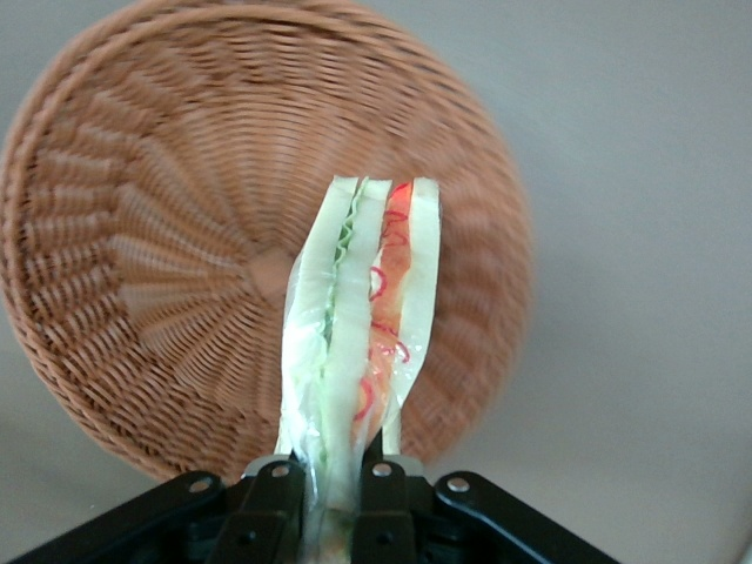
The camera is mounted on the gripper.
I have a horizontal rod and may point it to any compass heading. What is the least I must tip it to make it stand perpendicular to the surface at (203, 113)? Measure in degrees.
79
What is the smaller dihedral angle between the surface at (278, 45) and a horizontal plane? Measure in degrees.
60
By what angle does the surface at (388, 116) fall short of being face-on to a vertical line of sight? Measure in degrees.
51
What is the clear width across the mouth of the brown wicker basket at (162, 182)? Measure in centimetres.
26.8
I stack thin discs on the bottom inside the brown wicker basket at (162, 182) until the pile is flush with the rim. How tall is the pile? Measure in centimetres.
4.6
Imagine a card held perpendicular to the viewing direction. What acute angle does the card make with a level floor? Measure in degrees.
14
